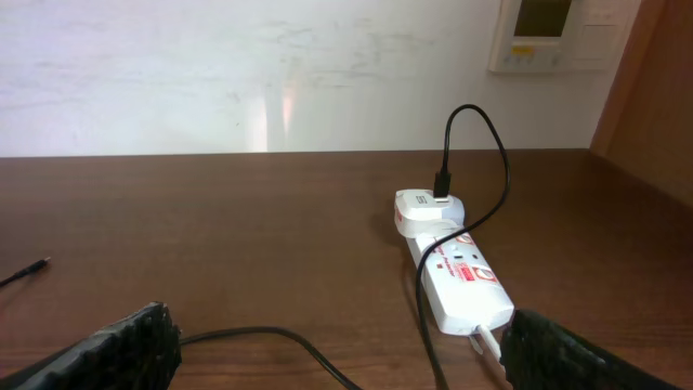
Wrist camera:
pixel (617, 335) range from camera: 11.7in
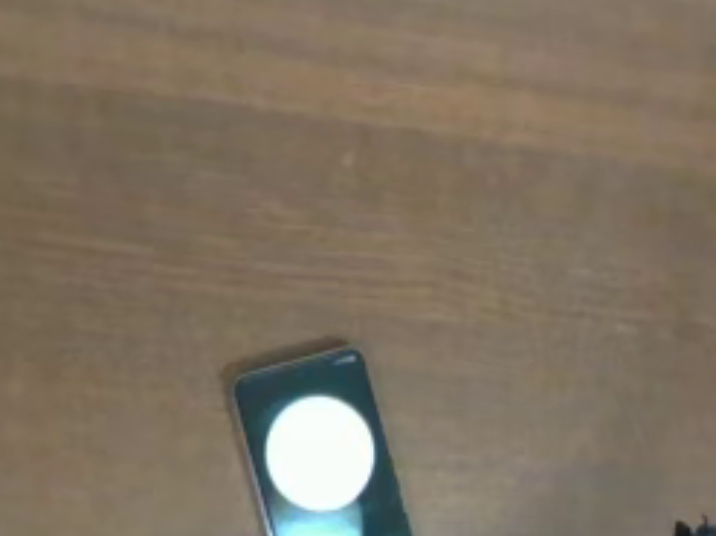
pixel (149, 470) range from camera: 18.0in
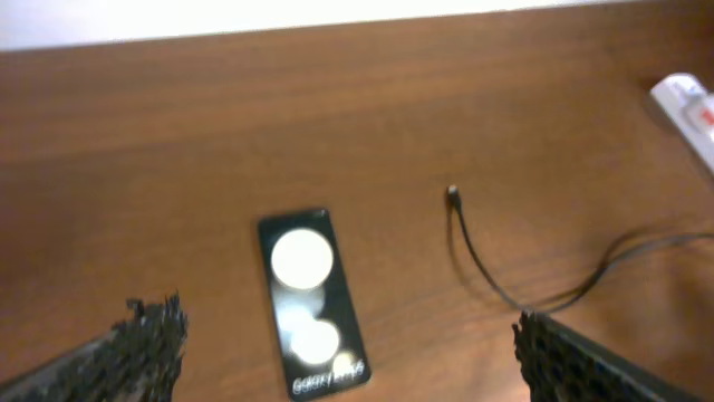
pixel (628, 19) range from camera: 24.2in
